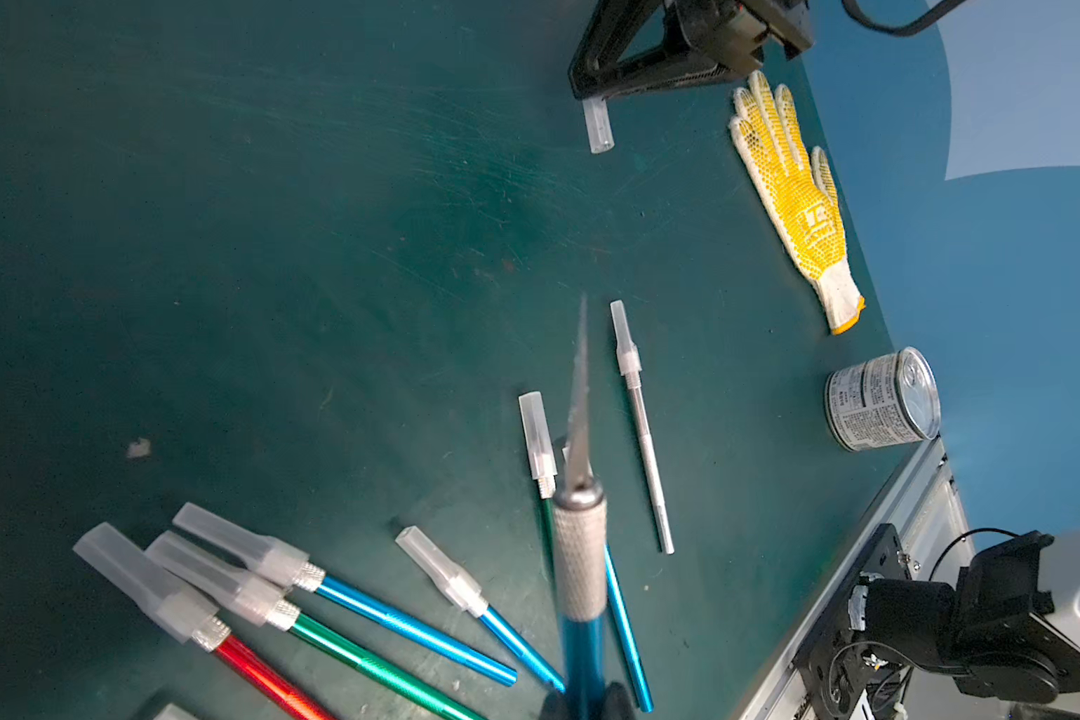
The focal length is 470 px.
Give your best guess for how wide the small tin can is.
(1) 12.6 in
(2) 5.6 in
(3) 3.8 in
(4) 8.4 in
3
